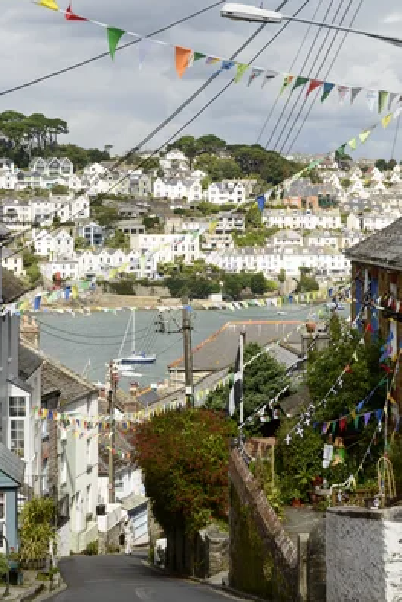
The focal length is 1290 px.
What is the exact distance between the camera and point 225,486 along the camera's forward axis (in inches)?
1350

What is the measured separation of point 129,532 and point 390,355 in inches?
1599

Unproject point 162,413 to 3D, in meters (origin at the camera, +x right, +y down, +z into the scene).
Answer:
(-1.07, 3.16, 36.04)

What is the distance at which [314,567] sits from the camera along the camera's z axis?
1937cm

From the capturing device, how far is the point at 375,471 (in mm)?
28212

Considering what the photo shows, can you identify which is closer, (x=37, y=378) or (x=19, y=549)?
(x=19, y=549)

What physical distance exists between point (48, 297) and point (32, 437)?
17.5m

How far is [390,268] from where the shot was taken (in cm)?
2867

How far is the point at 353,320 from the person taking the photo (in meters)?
33.6

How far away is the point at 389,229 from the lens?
112 feet

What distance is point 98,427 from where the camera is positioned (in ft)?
204

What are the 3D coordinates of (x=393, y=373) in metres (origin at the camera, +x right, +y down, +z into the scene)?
(4.41, 1.67, 29.45)

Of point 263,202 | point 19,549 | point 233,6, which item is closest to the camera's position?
point 233,6

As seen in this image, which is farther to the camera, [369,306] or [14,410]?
[14,410]

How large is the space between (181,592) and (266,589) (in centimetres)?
505

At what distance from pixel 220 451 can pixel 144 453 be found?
7.19 ft

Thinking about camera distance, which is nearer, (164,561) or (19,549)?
(19,549)

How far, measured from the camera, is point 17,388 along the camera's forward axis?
39.7 metres

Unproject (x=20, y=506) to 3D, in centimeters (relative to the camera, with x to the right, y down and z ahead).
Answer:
(-528, 602, 3745)

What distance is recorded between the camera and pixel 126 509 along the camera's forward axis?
6797 centimetres

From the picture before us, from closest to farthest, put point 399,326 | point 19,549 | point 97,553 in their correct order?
point 399,326 → point 19,549 → point 97,553

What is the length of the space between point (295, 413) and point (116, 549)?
33024mm

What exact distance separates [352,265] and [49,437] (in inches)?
670
